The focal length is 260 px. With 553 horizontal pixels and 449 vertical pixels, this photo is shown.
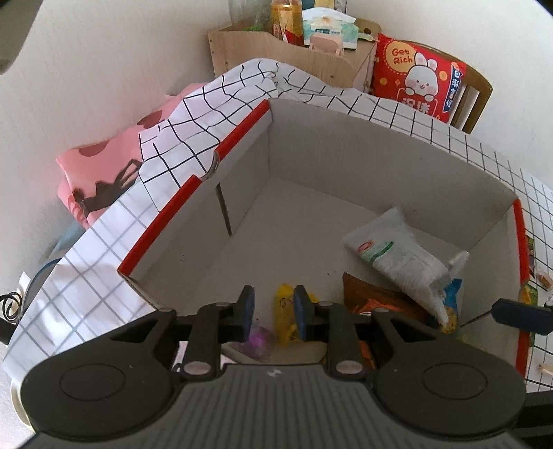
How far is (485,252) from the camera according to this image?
21.0 centimetres

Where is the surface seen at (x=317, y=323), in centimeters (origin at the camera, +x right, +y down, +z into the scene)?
(1.7, 3.6, 9.5)

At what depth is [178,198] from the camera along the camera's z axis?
0.17 meters

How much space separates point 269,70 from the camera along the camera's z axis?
0.41 m

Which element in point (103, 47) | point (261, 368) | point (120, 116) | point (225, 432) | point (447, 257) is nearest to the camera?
point (225, 432)

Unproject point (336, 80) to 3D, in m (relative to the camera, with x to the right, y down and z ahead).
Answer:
(0.125, -0.300, 0.444)

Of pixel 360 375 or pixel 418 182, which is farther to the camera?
pixel 418 182

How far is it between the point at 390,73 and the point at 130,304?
38.00 inches

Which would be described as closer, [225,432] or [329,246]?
[225,432]

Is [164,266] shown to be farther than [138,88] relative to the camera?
No

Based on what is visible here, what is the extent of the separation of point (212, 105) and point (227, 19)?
34.8 centimetres

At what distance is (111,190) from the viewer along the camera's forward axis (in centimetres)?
31.0

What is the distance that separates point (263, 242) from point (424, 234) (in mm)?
188

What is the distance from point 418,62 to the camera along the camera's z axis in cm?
64.7

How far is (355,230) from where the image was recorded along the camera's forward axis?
0.895ft

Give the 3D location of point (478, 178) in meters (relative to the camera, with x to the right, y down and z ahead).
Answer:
(0.195, -0.049, 0.186)

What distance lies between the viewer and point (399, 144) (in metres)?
0.21

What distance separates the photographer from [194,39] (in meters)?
0.44

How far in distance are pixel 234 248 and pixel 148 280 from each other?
0.380ft

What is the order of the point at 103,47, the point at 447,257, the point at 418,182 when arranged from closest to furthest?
1. the point at 418,182
2. the point at 447,257
3. the point at 103,47

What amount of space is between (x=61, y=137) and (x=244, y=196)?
0.33 m

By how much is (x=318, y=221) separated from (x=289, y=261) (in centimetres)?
5.8

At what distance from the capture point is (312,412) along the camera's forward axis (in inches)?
1.78
